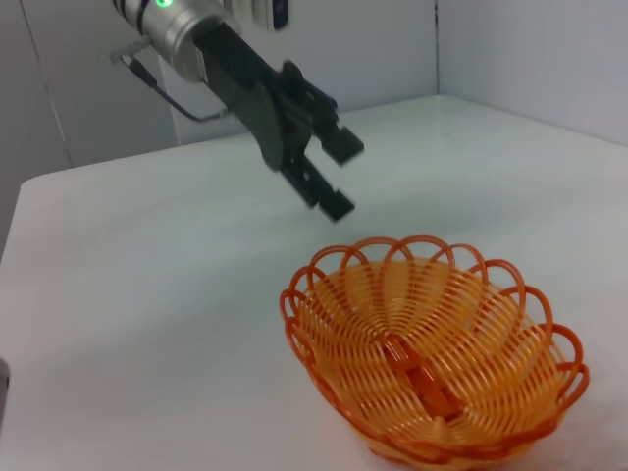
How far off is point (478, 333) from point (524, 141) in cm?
39.0

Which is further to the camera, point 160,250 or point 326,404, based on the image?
point 160,250

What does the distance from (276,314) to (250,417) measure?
9.6cm

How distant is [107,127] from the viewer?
1.065 meters

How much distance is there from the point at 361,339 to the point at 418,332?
32 mm

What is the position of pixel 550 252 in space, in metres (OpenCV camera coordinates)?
(0.162, 0.011, 0.420)

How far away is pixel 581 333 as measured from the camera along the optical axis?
1.092ft

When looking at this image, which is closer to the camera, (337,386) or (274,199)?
(337,386)

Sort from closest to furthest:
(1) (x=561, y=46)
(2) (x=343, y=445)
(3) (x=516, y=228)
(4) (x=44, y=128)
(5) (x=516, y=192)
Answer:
(2) (x=343, y=445) → (3) (x=516, y=228) → (5) (x=516, y=192) → (1) (x=561, y=46) → (4) (x=44, y=128)

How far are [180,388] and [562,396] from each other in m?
0.198

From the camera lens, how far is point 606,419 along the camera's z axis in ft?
0.896

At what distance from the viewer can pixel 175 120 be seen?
0.823 metres

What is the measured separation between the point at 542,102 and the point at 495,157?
0.136 m

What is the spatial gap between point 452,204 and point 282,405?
274mm

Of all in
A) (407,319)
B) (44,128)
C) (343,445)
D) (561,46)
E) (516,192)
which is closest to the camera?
(343,445)

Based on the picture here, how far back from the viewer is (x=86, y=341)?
15.20 inches

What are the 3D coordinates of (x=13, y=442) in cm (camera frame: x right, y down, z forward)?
(-15.8, 10.6, 30.8)

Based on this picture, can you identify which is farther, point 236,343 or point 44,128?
point 44,128

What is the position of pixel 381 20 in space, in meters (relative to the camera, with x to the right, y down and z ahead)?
(0.084, -0.302, 0.831)

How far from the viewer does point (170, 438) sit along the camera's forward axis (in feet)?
0.972

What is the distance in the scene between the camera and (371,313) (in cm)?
35.2

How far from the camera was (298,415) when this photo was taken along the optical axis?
0.982 ft

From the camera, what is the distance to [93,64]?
3.308 feet
